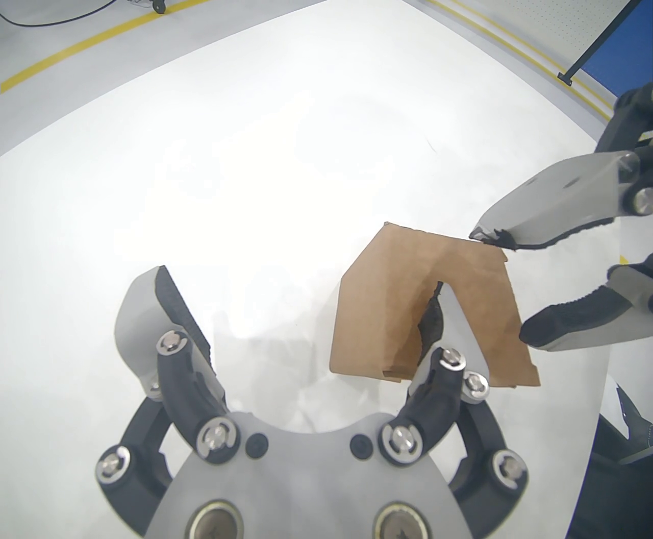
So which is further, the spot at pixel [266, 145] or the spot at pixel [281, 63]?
The spot at pixel [281, 63].
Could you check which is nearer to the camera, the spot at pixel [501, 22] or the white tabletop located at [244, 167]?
The white tabletop located at [244, 167].
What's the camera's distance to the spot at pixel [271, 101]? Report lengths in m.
Around 0.268 meters.
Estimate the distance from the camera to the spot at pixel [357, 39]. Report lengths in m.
Around 0.353 meters.
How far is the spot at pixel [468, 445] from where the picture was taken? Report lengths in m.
Around 0.070 meters.
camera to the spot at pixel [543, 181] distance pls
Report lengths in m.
Around 0.083 meters.
